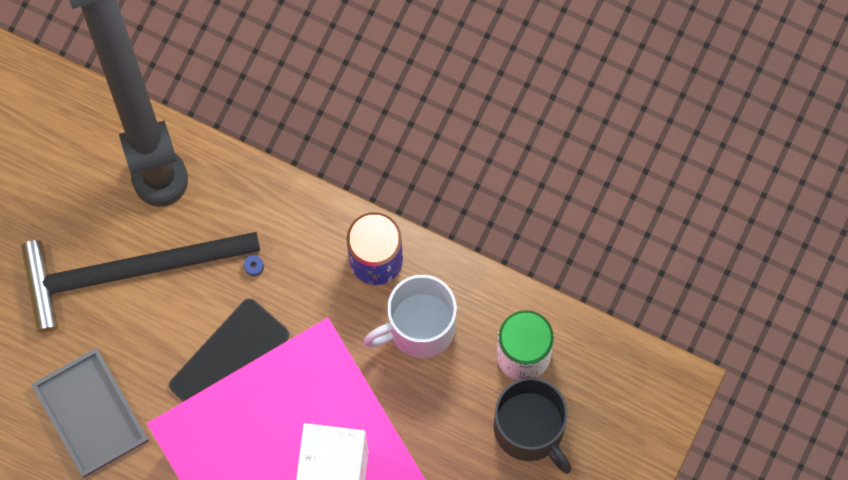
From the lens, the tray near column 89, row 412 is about 365 cm away.
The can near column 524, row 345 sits 354 cm from the camera.
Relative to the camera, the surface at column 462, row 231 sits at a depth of 456 cm.
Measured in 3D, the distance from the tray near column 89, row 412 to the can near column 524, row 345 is 54 cm.
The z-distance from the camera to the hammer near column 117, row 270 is 366 cm.
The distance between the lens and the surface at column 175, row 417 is 342 cm.
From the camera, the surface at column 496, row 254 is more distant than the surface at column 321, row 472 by 131 cm.
